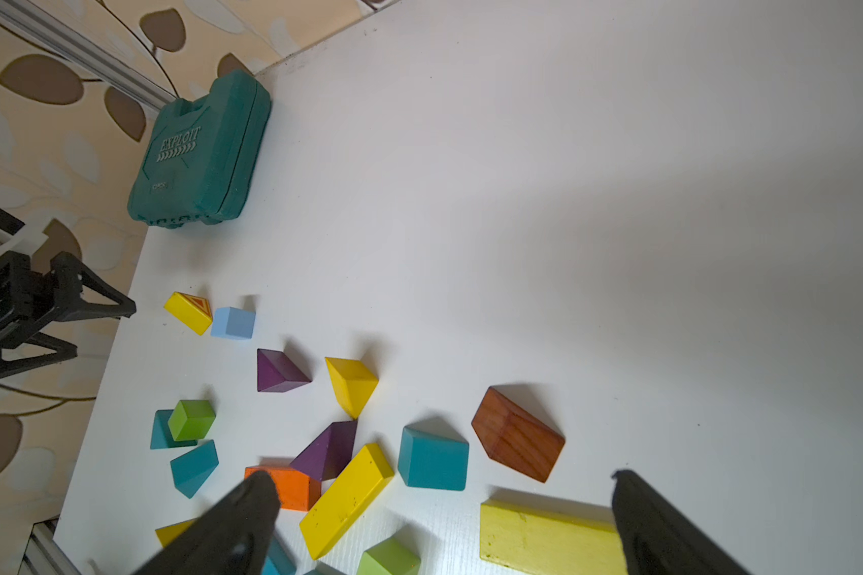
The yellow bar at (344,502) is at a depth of 26.4 cm.
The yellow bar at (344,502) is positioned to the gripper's left.
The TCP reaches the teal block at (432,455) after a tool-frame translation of 0.4 cm to the left, 10.5 cm down and 10.1 cm forward.
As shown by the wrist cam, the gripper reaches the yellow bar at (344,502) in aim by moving down.
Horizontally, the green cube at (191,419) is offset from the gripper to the left.
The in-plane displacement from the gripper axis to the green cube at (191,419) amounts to 26.7 cm to the left and 18.5 cm down.
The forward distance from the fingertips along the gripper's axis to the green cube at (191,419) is 20.9 cm.
